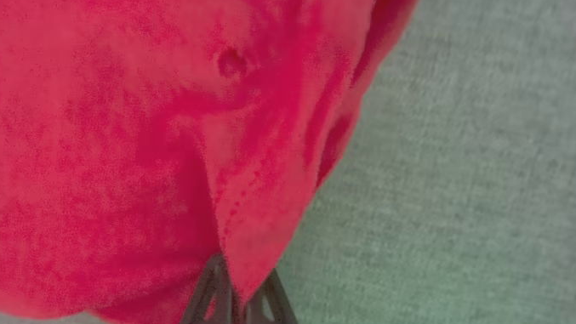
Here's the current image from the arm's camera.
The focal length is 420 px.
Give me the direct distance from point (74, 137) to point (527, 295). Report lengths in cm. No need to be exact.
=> approximately 11 centimetres
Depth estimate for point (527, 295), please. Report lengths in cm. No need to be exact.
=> approximately 10 centimetres
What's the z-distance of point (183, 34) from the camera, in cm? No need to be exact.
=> approximately 9 centimetres
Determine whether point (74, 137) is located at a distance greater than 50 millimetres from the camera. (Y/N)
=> Y
